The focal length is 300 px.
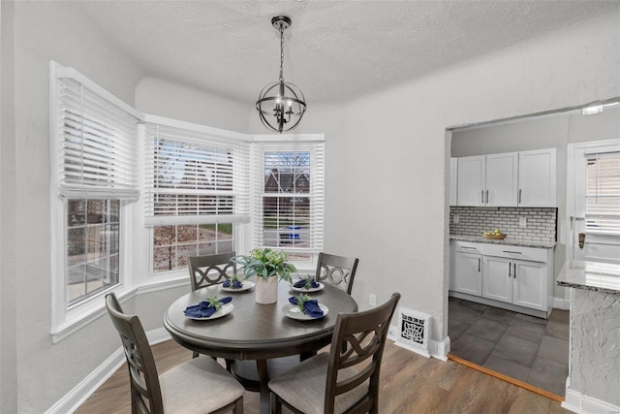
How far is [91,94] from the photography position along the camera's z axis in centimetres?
217

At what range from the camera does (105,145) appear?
2408mm

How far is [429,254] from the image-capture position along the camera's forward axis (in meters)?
2.97

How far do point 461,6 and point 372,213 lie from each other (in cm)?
209

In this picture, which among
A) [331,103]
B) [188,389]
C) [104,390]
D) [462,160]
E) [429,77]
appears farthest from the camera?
[462,160]

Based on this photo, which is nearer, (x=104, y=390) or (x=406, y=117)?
(x=104, y=390)

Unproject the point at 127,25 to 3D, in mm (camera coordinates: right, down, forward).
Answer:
(-1328, -1318, 2158)

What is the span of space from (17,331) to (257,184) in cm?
258

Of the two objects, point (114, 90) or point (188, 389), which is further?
point (114, 90)

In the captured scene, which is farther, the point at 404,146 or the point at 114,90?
the point at 404,146

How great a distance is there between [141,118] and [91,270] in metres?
1.45

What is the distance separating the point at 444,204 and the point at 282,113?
1.83 metres

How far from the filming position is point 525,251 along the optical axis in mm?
3922

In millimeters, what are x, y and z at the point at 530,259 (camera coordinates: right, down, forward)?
(2884, 685, 3883)

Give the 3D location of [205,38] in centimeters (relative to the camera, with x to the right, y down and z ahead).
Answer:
(-81, -131, 231)

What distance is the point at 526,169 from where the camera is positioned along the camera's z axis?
417cm

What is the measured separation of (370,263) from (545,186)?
2.72 metres

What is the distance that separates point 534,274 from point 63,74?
205 inches

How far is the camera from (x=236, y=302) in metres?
2.07

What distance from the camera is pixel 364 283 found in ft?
11.7

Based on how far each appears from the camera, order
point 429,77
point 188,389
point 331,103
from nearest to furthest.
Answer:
point 188,389
point 429,77
point 331,103

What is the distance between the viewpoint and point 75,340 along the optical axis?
2.11 metres

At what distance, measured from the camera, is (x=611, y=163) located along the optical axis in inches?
148
